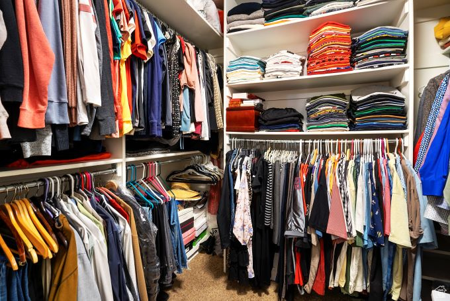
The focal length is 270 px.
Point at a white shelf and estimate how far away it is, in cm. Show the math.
Location: (321, 79)
Edge pixels: (229, 87), (407, 67)
Size in pixels = √((407 − 229)² + (87 − 67)²) = 179 px
Actual size ≈ 110.2 cm
Distance = focal length × actual size / size in pixels = 270 × 110.2 / 179 = 166.2 cm
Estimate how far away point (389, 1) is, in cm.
144.6
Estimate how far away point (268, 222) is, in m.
1.535
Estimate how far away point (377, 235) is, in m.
1.325
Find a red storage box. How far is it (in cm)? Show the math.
Location: (242, 119)
Edge pixels: (226, 120), (259, 116)
Size in pixels = √((259 − 226)² + (120 − 116)²) = 33 px
Actual size ≈ 20.8 cm
Distance = focal length × actual size / size in pixels = 270 × 20.8 / 33 = 170.2 cm
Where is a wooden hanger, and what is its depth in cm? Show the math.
Location: (30, 233)
Edge pixels: (11, 203), (47, 257)
Size in pixels = √((47 − 11)² + (257 − 203)²) = 65 px
Actual size ≈ 22.5 cm
Distance = focal length × actual size / size in pixels = 270 × 22.5 / 65 = 93.5 cm
